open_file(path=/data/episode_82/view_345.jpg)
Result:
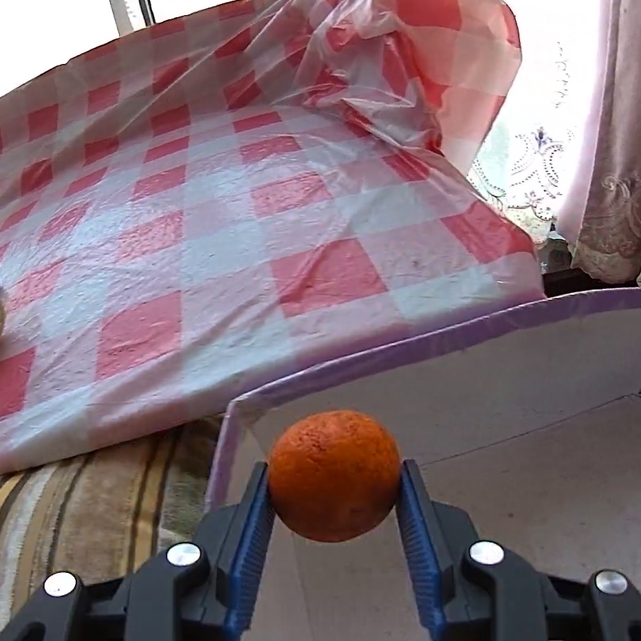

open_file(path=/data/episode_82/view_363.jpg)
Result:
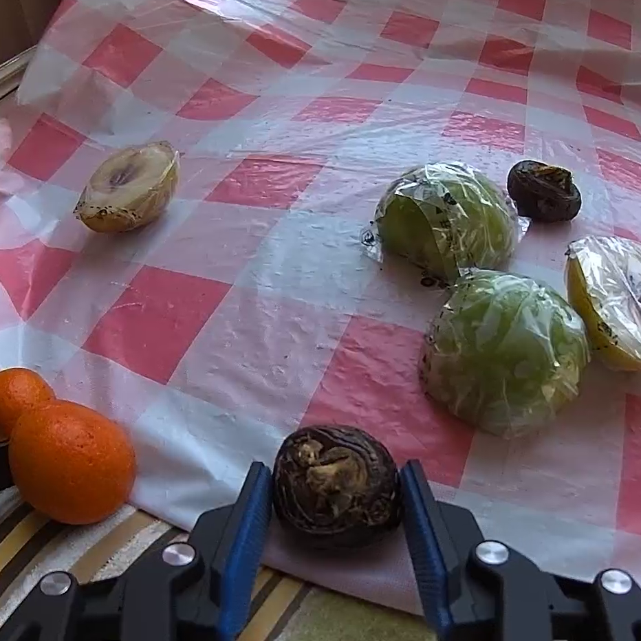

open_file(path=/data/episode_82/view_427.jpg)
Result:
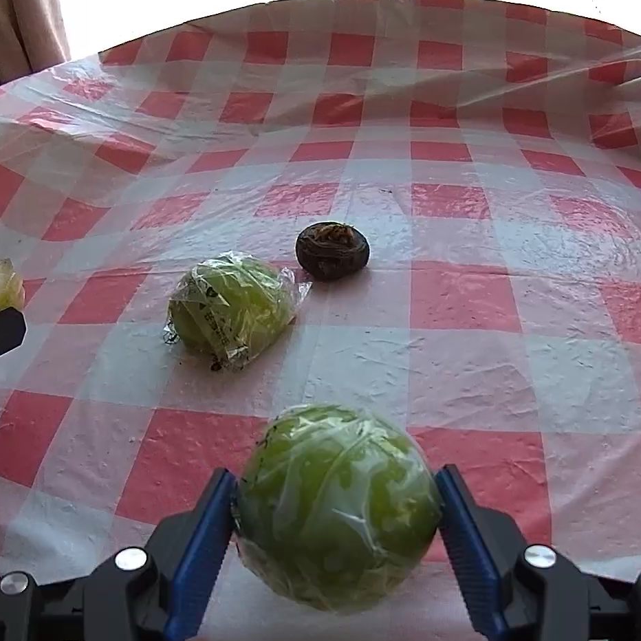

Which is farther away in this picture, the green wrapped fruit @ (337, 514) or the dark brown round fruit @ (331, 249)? The dark brown round fruit
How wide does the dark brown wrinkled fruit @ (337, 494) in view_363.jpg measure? Approx. 3.5 centimetres
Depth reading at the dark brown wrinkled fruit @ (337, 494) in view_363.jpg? Approx. 10.8 centimetres
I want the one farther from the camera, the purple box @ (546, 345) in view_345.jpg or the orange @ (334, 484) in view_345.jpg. The purple box
